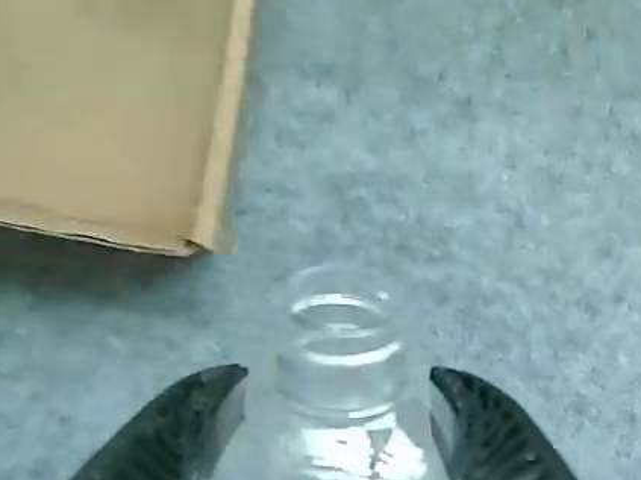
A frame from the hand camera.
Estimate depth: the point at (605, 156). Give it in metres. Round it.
0.24 metres
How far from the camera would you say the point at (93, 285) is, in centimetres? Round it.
22 centimetres
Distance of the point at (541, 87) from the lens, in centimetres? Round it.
24 centimetres
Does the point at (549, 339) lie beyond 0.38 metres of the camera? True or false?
false
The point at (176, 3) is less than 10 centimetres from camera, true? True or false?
false
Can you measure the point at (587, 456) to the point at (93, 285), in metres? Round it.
0.18 metres
